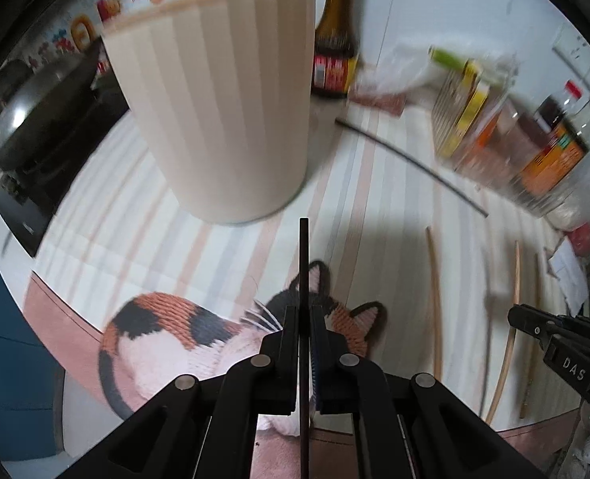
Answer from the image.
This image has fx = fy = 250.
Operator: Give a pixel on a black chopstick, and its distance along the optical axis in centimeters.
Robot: (303, 257), 12.8 cm
